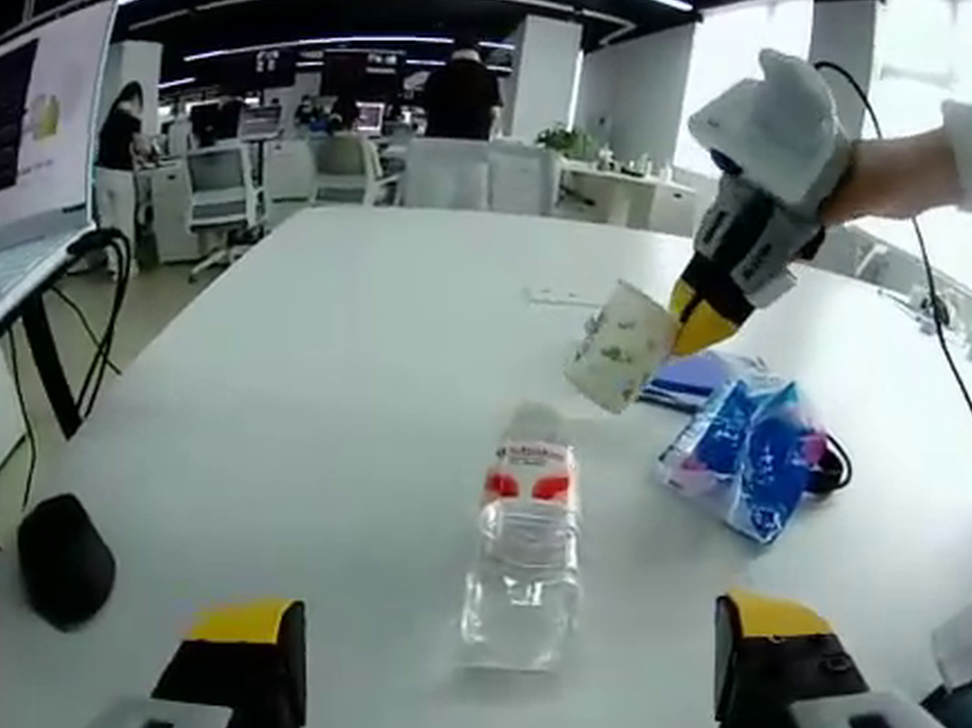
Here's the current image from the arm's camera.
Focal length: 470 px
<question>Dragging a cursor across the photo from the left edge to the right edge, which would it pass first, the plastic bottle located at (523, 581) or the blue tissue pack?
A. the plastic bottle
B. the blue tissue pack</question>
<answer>A.</answer>
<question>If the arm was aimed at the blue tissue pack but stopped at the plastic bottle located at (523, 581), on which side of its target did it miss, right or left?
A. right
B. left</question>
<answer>B.</answer>
